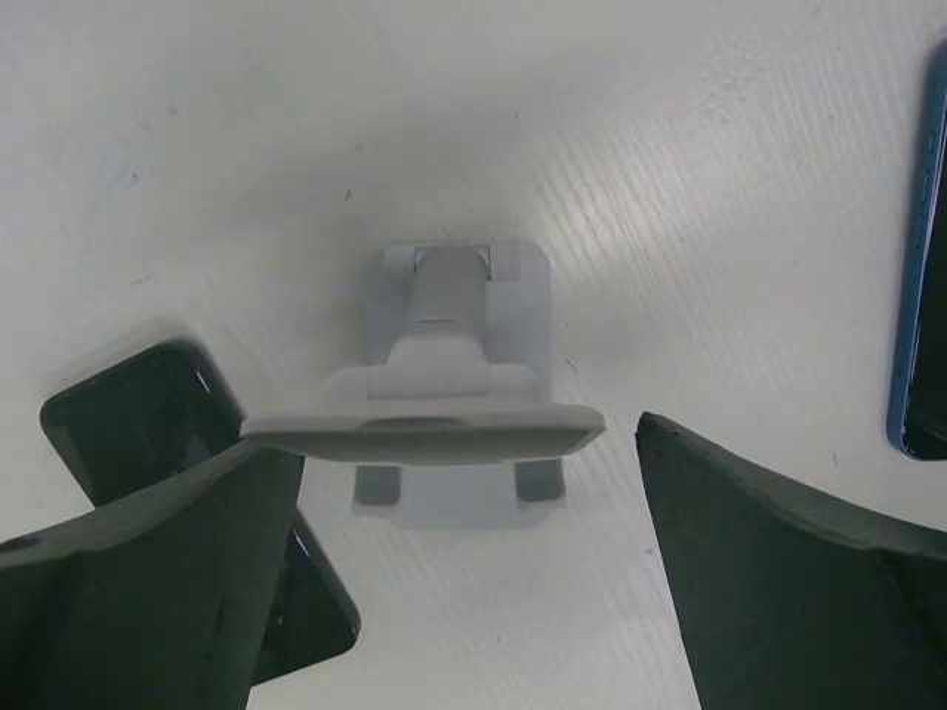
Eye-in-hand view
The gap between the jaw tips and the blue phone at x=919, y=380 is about 17.1cm.
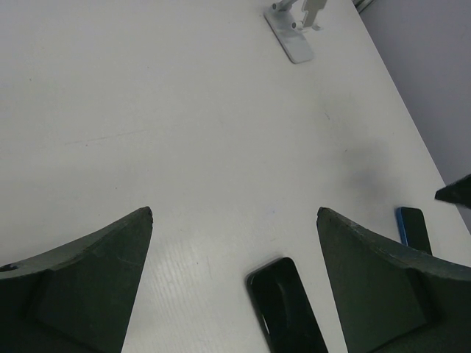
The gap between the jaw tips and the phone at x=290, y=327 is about 24.5cm.
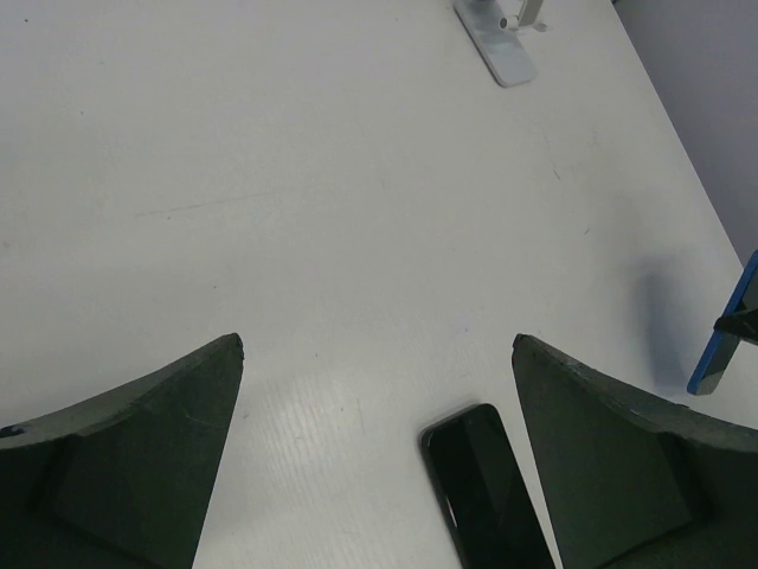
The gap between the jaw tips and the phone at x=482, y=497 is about 23.4cm.
